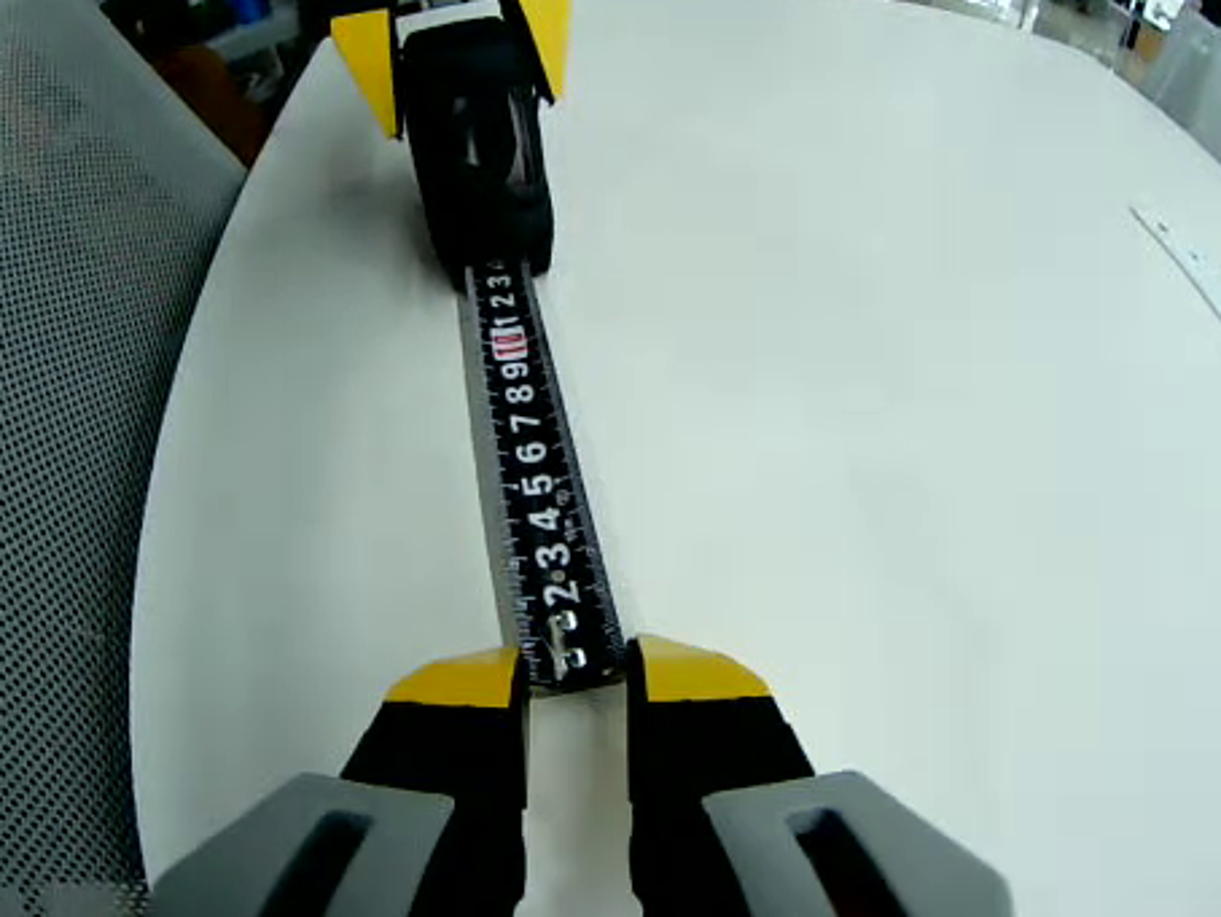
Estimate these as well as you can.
Q1. Determine whether the black numbered steel blade at pixel (549, 566) is narrower than 60 millimetres. (yes/no)
A1. Yes.

